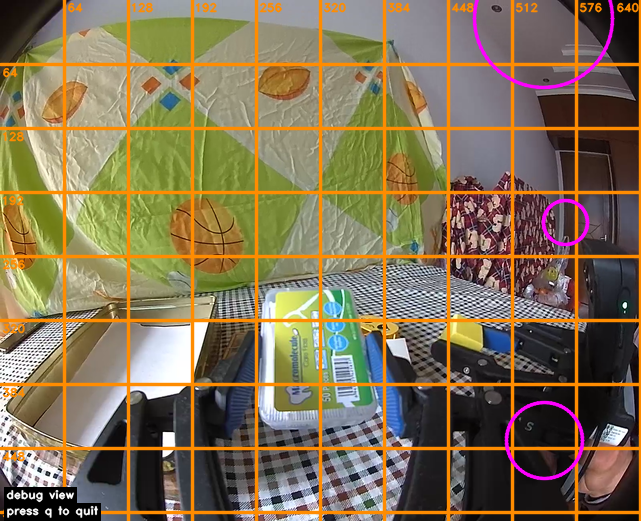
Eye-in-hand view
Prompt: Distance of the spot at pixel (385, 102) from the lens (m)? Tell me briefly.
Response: The depth of the spot at pixel (385, 102) is 0.587 m.

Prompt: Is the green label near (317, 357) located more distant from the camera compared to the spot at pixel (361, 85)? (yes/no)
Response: no

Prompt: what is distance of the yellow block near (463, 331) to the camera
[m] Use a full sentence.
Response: The camera sees the yellow block near (463, 331) at a depth of 0.157 m.

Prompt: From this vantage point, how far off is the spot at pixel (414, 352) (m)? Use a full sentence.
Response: From where the picture was taken, the spot at pixel (414, 352) is about 0.272 m away.

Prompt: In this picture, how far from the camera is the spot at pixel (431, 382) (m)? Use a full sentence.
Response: The photo places the spot at pixel (431, 382) at a depth of 0.075 m.

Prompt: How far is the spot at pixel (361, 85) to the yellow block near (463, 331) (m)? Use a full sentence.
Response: Taking depth into account, the spot at pixel (361, 85) and the yellow block near (463, 331) are 0.706 m apart.

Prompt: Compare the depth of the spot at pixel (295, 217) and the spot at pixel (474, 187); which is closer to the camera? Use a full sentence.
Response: Looking at the spot at pixel (295, 217) and the spot at pixel (474, 187), the camera sits closer to the spot at pixel (295, 217).

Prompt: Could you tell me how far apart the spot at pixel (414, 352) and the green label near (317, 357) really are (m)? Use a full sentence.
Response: Going straight from the spot at pixel (414, 352) to the green label near (317, 357) covers 0.212 m.

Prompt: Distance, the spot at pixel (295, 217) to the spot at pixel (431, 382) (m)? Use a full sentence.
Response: The vector from the spot at pixel (295, 217) to the spot at pixel (431, 382) has a length of 0.503 m.

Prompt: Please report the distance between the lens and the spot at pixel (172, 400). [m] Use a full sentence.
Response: From the viewpoint of this photo, the spot at pixel (172, 400) is 0.070 m away.

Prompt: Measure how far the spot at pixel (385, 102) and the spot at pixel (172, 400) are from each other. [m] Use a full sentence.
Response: distance from the spot at pixel (385, 102) to the spot at pixel (172, 400) is roughly 0.814 m

